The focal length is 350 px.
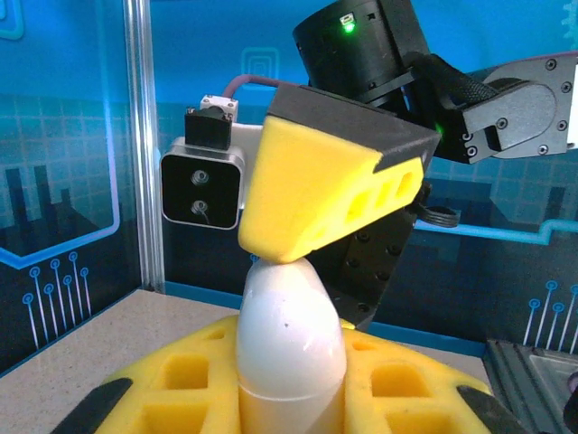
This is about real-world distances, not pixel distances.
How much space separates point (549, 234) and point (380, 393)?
0.66 metres

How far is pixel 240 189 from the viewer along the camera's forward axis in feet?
0.60

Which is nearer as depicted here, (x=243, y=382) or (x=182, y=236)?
(x=243, y=382)

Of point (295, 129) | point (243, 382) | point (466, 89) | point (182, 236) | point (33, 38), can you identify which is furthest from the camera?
point (182, 236)

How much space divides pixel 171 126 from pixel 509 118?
0.68m

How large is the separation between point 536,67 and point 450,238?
474 millimetres

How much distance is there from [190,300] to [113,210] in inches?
9.66

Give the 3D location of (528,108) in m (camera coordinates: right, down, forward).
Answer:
(0.132, -0.060, 0.192)

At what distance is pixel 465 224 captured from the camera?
0.62 m

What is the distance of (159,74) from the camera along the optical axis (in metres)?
0.72

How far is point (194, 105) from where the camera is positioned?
0.72m

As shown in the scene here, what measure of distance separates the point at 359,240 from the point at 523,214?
1.826ft

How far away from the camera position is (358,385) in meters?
0.06

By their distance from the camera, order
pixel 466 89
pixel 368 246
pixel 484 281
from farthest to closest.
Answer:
pixel 484 281 → pixel 466 89 → pixel 368 246

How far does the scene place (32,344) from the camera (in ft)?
1.91

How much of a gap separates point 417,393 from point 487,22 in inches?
25.57

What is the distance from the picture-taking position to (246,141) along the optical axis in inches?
7.35

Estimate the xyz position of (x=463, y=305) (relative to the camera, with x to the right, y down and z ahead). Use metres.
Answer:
(0.326, 0.165, 0.651)

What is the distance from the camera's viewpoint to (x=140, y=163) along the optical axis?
75.0 cm

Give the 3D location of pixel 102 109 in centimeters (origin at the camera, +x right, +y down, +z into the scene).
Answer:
(-35.2, -20.1, 65.9)

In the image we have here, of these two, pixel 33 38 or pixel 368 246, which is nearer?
pixel 368 246

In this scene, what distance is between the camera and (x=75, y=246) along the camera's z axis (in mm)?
640

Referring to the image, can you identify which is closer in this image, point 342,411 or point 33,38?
point 342,411
